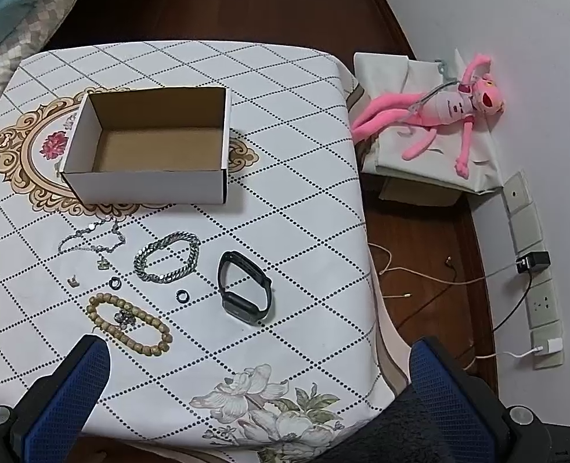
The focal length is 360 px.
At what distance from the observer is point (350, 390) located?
0.342 metres

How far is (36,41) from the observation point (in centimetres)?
53.2

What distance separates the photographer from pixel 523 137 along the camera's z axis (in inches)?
26.87

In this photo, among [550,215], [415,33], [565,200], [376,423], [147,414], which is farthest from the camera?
[415,33]

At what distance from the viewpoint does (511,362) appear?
0.696 m

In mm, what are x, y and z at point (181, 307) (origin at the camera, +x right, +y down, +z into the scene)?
(-107, 79, 356)

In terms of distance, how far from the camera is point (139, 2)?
125.3 cm

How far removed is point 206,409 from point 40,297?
22.4 centimetres

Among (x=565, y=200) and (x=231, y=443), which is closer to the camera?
(x=231, y=443)

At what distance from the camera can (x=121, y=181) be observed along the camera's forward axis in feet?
1.139

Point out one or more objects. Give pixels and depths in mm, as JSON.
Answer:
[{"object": "pink plush toy", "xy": [447, 111], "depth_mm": 810}]

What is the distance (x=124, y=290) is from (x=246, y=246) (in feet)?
0.468

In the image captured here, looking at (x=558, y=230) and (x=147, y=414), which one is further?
(x=558, y=230)

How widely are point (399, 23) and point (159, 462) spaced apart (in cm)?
169.8

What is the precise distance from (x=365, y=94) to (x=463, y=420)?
661 mm

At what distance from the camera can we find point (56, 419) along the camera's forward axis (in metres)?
0.066

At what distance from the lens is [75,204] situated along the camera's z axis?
382mm

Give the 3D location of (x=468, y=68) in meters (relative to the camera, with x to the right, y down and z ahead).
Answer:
(0.485, -0.423, 0.779)
